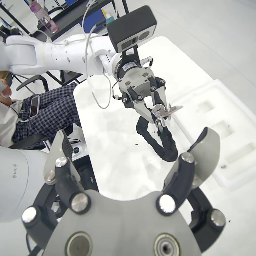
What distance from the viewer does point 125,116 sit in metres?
0.517

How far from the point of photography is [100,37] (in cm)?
28.2

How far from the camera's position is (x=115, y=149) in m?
0.485

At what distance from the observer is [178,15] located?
52.74 inches

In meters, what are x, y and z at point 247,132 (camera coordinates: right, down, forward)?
(0.374, 0.014, 0.335)

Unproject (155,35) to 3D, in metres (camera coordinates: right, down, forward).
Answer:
(0.346, -1.157, 1.354)

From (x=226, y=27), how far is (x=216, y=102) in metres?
1.443

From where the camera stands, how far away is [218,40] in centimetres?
108.0

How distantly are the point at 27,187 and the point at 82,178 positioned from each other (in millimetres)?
521

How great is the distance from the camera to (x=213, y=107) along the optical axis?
1.280 feet

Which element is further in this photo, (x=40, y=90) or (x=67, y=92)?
(x=40, y=90)

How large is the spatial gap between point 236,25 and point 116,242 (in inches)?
77.03

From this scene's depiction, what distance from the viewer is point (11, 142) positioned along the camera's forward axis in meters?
0.683

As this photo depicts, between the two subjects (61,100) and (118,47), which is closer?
(118,47)

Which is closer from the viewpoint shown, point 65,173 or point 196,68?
point 65,173

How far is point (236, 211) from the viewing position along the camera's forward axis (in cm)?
31.1

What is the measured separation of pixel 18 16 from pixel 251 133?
5.054 meters
